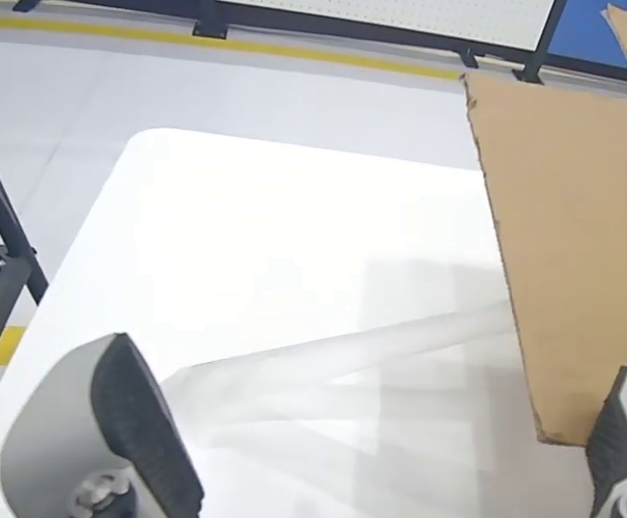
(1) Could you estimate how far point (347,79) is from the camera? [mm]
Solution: 2141
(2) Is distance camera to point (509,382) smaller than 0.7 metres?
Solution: yep
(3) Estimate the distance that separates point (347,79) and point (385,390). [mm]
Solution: 2014
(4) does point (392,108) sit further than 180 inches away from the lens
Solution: nope
